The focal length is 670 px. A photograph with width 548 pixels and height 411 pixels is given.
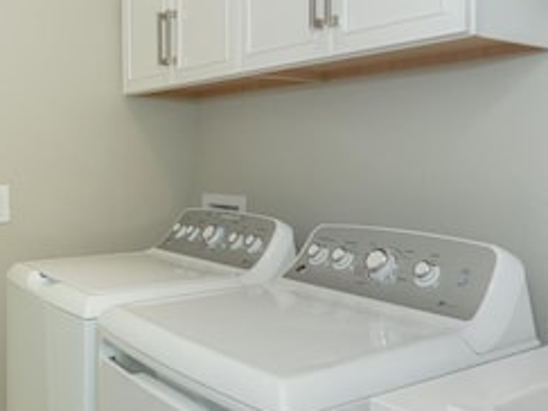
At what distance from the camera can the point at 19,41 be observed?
226cm

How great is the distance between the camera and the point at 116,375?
142 cm

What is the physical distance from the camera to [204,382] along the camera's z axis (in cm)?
116

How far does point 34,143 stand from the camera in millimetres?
2316

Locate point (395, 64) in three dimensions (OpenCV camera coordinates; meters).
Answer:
(0.31, -0.37, 1.74)

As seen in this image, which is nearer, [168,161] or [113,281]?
[113,281]

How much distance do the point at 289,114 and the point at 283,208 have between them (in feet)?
1.03

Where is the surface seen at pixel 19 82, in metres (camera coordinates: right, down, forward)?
(-0.89, -0.43, 2.27)

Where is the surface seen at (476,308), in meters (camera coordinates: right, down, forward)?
(0.39, 0.19, 1.33)

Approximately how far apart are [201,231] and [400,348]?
1.05 metres

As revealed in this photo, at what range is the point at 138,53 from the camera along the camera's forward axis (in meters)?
2.32

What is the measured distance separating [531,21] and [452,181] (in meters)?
0.45

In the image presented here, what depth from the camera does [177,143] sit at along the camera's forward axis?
266 centimetres

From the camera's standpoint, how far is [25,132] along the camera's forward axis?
230 centimetres

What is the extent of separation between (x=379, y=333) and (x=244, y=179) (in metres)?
1.20

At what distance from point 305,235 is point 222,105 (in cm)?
68

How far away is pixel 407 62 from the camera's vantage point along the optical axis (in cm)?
170

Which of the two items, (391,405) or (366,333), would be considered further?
(366,333)

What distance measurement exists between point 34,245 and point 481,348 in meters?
1.60

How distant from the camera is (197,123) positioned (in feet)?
8.82

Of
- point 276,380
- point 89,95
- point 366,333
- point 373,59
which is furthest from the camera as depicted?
point 89,95

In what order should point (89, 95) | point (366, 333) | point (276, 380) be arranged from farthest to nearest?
point (89, 95) > point (366, 333) > point (276, 380)

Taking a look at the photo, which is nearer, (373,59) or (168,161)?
(373,59)
